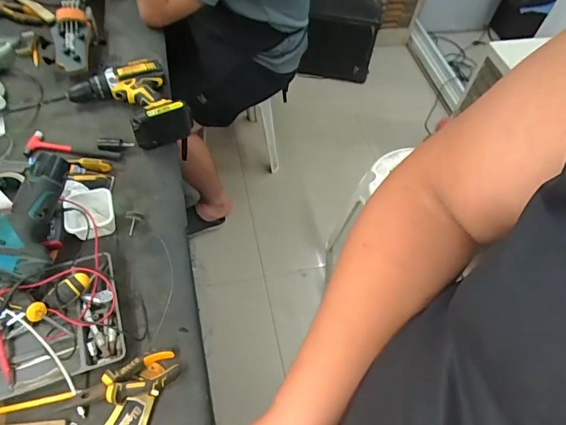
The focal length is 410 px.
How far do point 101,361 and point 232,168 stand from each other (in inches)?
46.40

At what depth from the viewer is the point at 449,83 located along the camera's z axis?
6.797 ft

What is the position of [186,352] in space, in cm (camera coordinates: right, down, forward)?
(-13.9, 20.1, 59.3)

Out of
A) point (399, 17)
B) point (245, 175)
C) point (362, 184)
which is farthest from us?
point (399, 17)

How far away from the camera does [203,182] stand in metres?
1.45

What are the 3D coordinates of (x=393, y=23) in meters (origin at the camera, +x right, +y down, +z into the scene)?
(0.595, -1.019, 2.231)

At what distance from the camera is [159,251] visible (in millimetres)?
677

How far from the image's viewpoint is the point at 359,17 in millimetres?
2019

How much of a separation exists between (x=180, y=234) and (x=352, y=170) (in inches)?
49.27

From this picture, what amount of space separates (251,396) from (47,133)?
0.82 m

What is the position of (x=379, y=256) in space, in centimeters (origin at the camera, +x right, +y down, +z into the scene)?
(7.9, 3.6, 33.8)

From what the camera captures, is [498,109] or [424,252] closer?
[498,109]

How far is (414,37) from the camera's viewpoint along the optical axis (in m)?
2.38

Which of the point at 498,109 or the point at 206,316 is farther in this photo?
the point at 206,316

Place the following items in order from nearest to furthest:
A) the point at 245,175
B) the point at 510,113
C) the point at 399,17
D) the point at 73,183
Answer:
the point at 510,113 < the point at 73,183 < the point at 245,175 < the point at 399,17

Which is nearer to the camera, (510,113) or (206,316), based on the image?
(510,113)

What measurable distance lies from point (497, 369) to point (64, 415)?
1.778 ft

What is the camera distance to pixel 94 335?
575 mm

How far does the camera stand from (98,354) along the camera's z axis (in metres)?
0.57

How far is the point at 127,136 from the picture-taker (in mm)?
851

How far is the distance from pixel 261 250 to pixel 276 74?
24.85 inches

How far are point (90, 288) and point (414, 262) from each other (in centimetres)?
47.7

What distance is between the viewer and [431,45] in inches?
97.84
